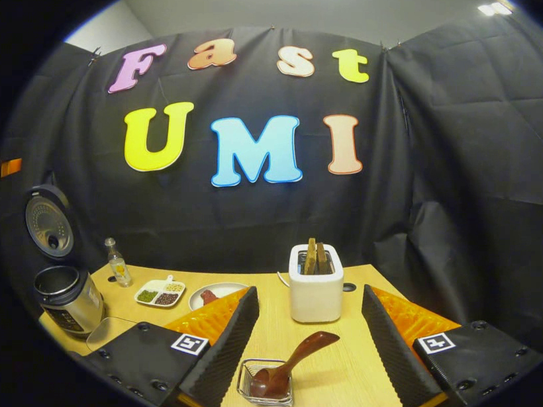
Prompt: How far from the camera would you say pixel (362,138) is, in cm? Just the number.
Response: 91.6

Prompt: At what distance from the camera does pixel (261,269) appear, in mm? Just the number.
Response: 927

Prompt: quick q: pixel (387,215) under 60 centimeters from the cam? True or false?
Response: False

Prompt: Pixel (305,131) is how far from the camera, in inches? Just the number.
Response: 34.9

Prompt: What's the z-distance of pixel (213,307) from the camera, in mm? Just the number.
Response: 113

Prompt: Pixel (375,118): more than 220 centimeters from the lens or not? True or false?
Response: False

